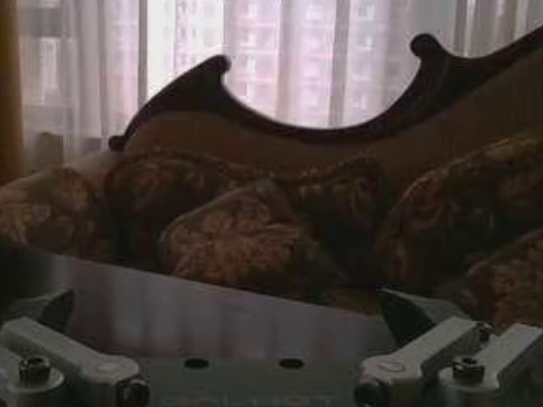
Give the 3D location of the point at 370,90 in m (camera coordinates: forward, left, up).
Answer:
(2.276, -0.337, 0.396)

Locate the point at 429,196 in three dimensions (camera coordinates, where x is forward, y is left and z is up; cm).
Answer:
(144.5, -33.6, 1.9)

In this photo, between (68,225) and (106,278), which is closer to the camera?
(106,278)

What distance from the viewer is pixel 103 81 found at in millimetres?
2547

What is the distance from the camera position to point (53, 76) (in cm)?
264.4

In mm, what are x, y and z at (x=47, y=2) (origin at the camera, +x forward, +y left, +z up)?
(2555, 930, 836)

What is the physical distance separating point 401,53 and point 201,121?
78.7cm

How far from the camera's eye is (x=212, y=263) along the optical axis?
4.491 feet

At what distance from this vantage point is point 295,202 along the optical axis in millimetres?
1553

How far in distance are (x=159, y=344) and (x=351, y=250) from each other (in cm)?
110.2

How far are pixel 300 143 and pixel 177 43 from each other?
915 millimetres

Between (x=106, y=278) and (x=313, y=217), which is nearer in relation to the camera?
(x=106, y=278)

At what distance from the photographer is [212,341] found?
1.559ft

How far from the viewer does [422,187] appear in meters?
1.465

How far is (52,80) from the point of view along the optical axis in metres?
2.654

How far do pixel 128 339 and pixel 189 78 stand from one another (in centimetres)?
144.3

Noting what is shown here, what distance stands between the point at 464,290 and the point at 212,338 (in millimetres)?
909

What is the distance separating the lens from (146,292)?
0.543 meters

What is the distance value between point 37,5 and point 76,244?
4.936 ft

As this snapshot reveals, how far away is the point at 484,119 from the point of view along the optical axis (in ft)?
5.221
